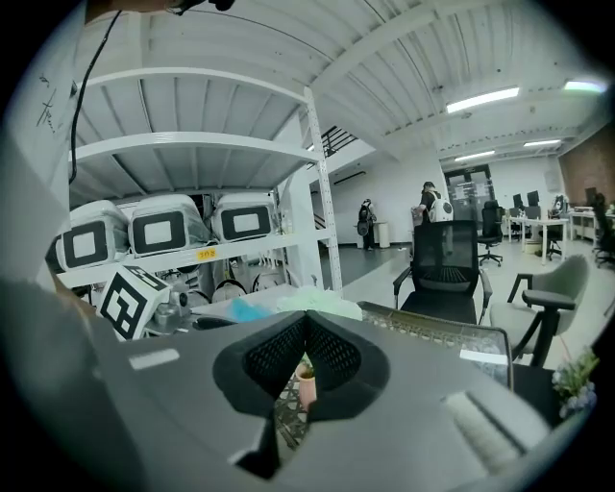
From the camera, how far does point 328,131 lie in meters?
3.57

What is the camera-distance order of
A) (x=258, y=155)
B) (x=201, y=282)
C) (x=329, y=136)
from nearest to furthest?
(x=258, y=155) → (x=201, y=282) → (x=329, y=136)

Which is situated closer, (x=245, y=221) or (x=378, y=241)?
(x=245, y=221)

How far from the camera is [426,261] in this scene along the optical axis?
909 mm

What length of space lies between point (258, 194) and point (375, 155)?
12.619ft

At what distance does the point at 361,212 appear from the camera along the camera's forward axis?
12.415 feet

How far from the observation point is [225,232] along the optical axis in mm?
616

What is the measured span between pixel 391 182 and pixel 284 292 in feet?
13.55

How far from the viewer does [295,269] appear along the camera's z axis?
1175 mm

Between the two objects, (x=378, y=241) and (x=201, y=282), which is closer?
(x=201, y=282)

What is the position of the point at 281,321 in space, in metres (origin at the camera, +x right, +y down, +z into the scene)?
(-0.018, 0.051, 0.086)

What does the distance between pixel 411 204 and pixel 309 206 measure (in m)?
3.58

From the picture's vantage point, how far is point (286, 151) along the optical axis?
60.6 cm

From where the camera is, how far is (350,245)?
4664mm

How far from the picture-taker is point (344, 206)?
4587mm

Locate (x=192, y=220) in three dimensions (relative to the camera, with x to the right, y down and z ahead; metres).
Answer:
(-0.466, -0.085, 0.485)

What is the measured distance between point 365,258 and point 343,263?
58.1cm

